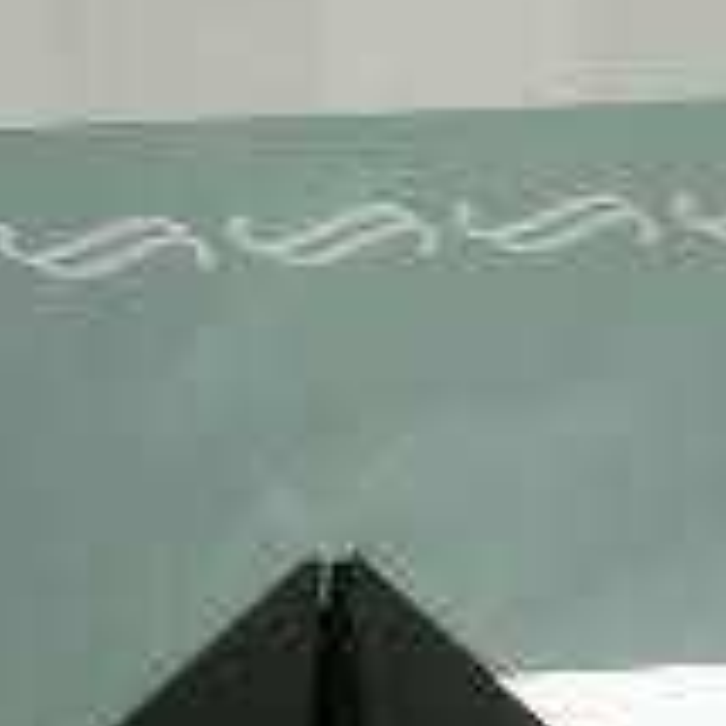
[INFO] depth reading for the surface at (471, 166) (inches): 9.9
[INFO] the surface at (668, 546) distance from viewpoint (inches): 11.4
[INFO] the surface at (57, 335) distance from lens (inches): 9.9
